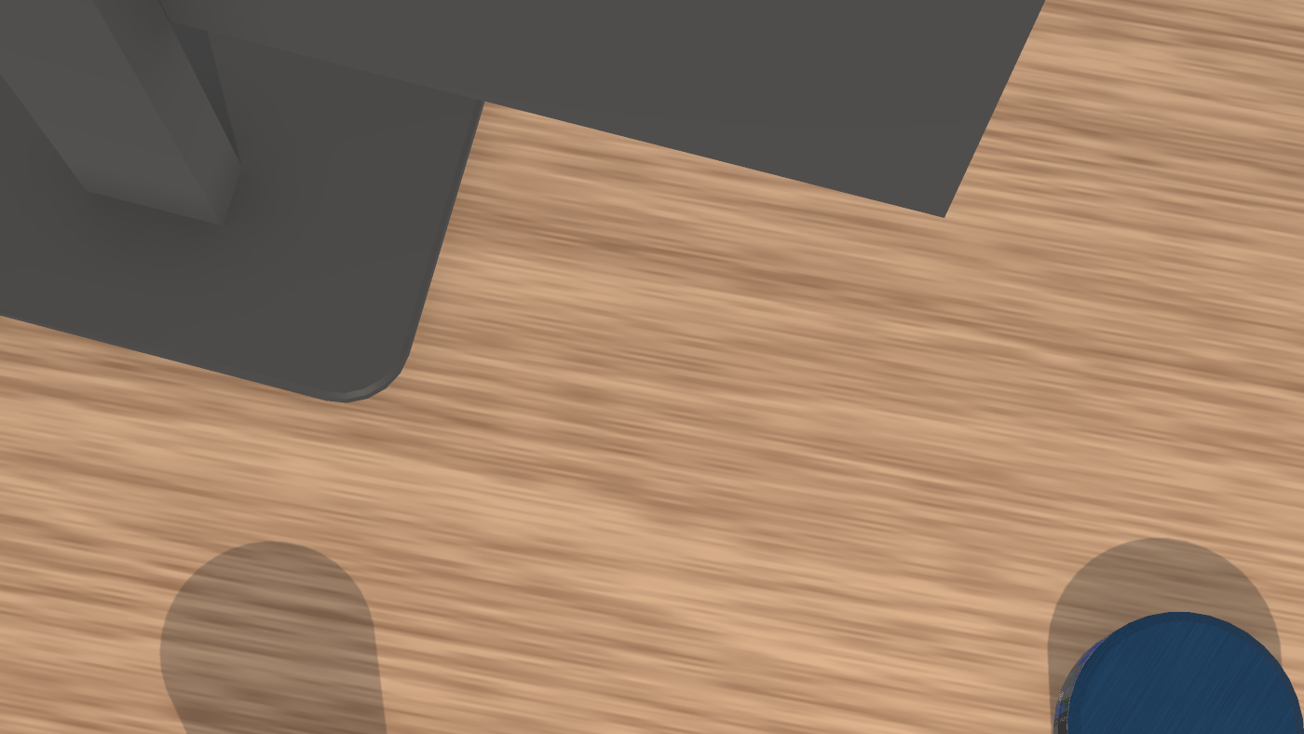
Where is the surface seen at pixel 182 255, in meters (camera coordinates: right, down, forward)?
(-0.181, -0.043, 0.858)

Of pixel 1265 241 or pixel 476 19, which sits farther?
pixel 1265 241

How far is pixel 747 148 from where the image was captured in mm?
704

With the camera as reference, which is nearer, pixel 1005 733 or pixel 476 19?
pixel 476 19

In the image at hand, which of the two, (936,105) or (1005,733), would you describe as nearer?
(936,105)

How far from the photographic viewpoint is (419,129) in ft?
2.861

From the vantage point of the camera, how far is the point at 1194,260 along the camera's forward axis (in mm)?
874

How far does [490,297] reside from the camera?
0.866 meters

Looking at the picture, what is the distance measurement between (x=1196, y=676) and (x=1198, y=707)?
0.011 m

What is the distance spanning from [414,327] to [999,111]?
247 mm

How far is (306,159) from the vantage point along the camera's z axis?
86.8 centimetres

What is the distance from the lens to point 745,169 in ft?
2.888

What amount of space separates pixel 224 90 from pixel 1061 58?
1.088 feet

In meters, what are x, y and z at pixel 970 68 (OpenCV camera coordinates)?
(0.085, -0.080, 0.600)

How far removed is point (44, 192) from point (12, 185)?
0.50 inches

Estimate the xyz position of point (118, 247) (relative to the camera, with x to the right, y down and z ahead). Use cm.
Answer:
(-20.5, -4.6, 85.9)

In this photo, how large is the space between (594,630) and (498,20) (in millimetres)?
271

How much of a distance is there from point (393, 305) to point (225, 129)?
0.320ft

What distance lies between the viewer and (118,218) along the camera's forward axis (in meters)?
0.862

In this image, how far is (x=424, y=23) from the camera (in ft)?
2.209

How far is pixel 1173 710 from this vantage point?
0.797 meters
